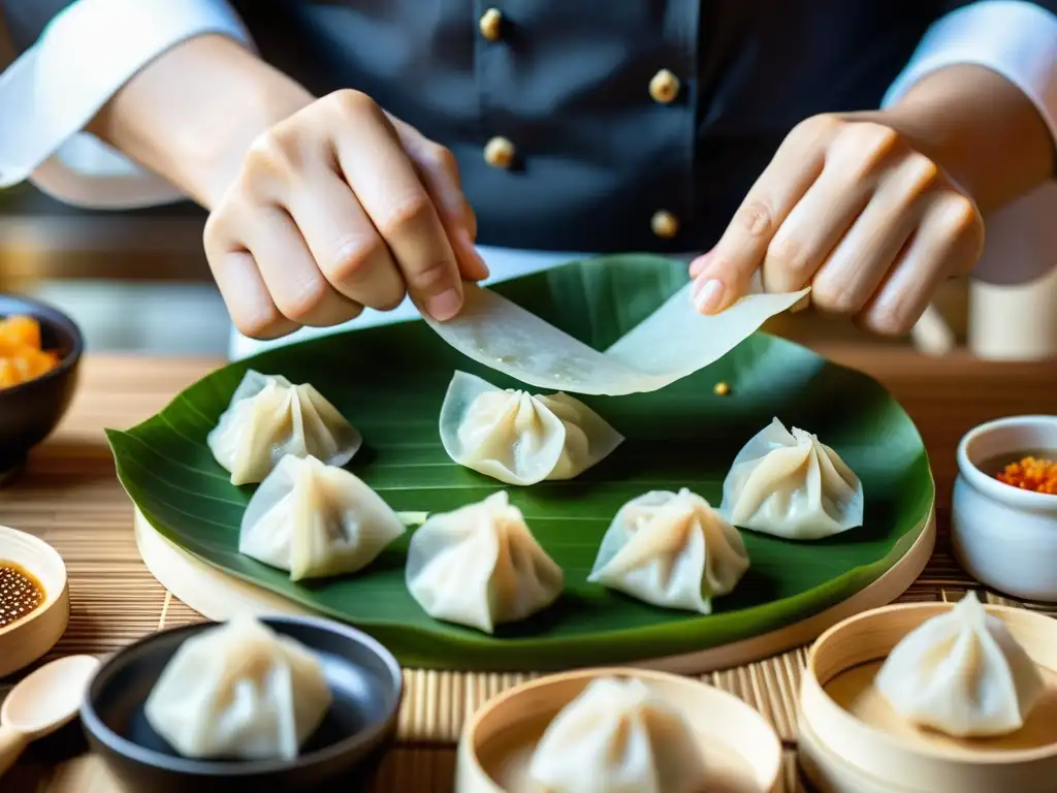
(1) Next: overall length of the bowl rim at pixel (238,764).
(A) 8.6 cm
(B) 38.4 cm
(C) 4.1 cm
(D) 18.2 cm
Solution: A
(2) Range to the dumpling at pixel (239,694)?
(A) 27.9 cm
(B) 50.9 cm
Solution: B
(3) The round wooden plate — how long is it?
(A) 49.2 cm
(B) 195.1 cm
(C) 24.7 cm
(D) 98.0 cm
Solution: C
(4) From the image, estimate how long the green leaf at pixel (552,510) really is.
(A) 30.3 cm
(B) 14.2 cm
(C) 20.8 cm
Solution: A
